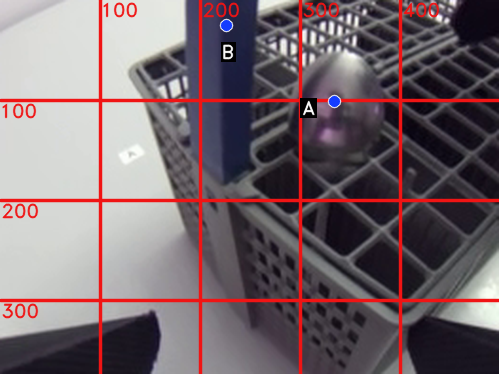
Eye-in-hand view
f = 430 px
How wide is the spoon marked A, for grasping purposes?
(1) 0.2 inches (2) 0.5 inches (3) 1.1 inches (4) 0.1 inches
3
